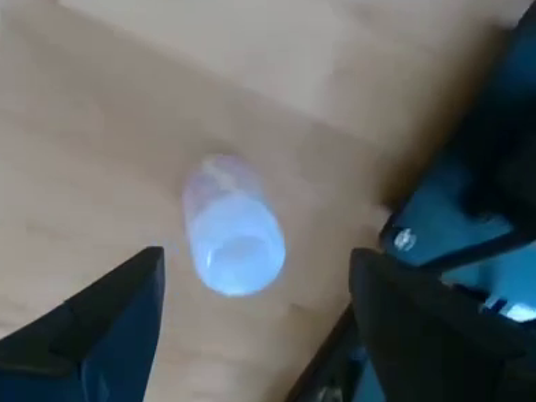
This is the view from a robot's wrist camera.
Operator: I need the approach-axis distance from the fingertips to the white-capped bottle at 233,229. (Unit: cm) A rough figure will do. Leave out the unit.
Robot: 4
